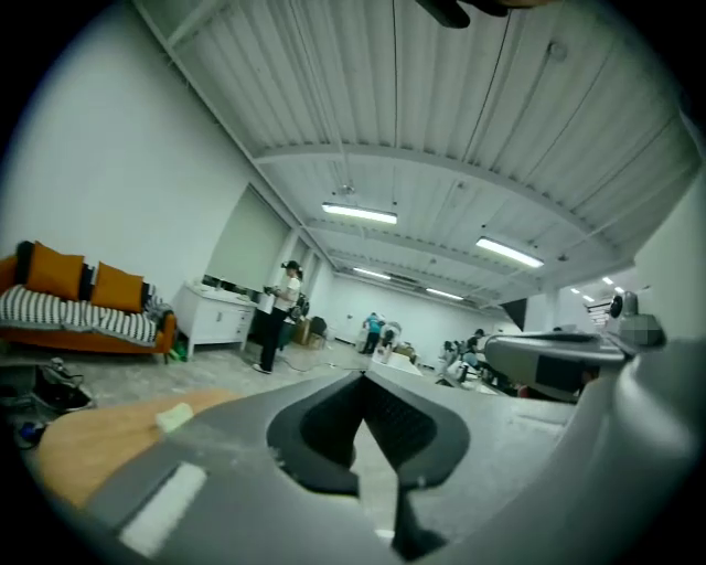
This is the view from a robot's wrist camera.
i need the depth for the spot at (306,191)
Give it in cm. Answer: It's roughly 276.8 cm from the lens.
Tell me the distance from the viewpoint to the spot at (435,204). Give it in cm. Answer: It's 222.3 cm away.
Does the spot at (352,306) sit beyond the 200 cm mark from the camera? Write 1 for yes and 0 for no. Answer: 1
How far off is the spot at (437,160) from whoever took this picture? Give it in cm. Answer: I'd estimate 141.7 cm.
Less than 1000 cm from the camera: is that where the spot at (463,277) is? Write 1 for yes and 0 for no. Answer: 1
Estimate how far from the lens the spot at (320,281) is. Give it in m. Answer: Approximately 5.092 m.
